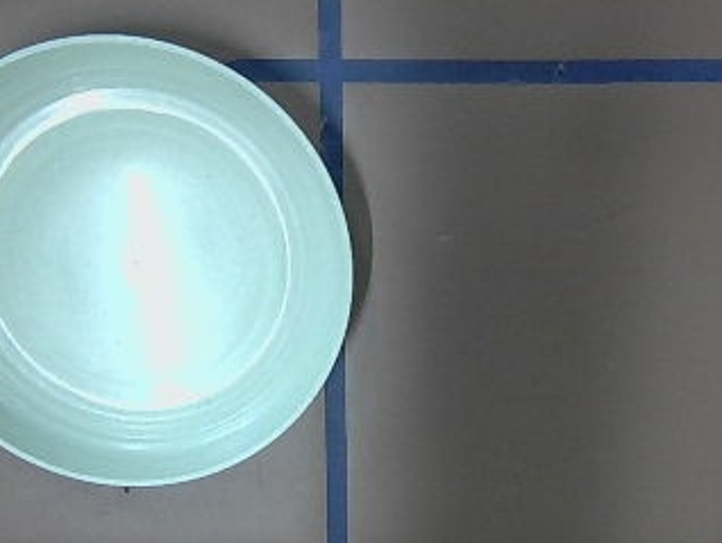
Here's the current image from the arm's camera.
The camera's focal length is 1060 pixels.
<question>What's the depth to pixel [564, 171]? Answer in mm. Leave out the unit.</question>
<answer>473</answer>
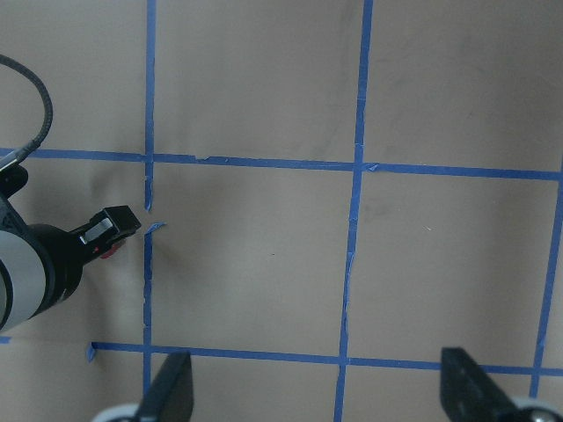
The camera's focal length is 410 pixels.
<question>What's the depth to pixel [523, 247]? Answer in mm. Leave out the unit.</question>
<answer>477</answer>
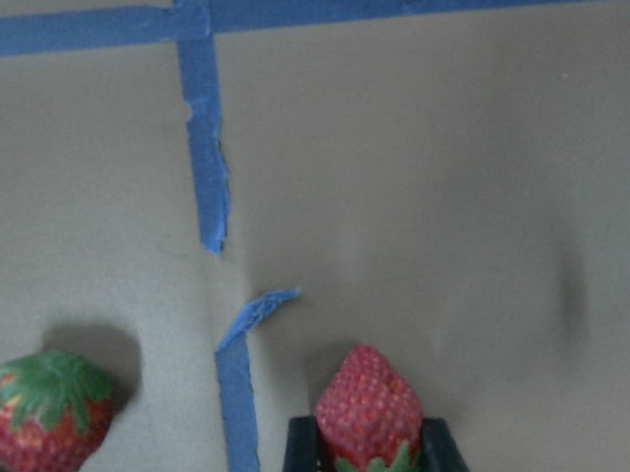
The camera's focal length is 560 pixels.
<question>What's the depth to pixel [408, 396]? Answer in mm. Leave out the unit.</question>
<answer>147</answer>
